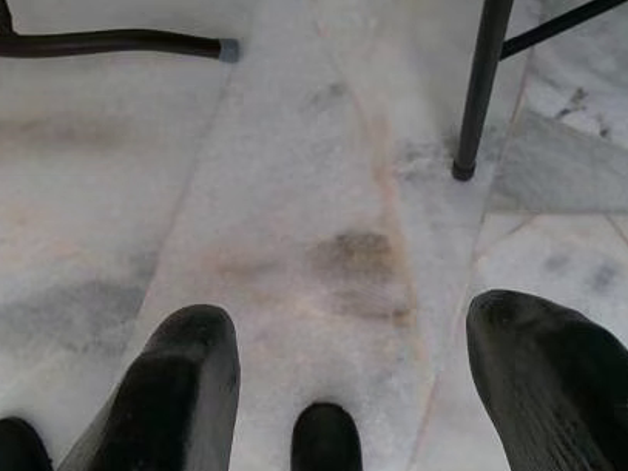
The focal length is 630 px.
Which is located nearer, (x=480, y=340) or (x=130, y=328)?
(x=480, y=340)

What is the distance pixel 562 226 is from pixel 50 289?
55.8 cm

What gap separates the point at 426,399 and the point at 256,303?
0.663 feet

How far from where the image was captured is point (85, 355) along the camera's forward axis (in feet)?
2.155

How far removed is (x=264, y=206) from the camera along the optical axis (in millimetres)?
686

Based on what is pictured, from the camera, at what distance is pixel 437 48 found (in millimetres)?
718

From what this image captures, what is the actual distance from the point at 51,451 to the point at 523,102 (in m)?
0.631

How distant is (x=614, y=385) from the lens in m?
0.067

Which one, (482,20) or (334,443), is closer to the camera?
(482,20)

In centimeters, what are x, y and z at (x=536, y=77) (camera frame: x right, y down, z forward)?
(24.7, -17.4, 70.5)

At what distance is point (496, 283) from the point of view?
664 millimetres

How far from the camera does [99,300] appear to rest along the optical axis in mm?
669

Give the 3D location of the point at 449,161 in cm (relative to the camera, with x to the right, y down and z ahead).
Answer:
(14.9, -8.0, 69.2)

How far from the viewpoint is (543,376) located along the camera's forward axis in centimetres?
7.5

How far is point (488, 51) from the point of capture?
498 mm

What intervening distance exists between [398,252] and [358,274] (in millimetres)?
49

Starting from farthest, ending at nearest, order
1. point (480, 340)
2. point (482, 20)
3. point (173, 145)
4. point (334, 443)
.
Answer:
point (173, 145) > point (334, 443) > point (482, 20) > point (480, 340)

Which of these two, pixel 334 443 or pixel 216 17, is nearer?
pixel 334 443

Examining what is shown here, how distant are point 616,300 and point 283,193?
1.213 ft

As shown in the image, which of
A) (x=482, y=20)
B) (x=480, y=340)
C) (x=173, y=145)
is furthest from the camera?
(x=173, y=145)

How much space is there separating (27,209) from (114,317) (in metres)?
0.162

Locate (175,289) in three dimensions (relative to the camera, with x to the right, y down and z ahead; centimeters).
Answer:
(-15.0, 5.9, 66.9)

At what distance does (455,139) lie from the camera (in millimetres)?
696
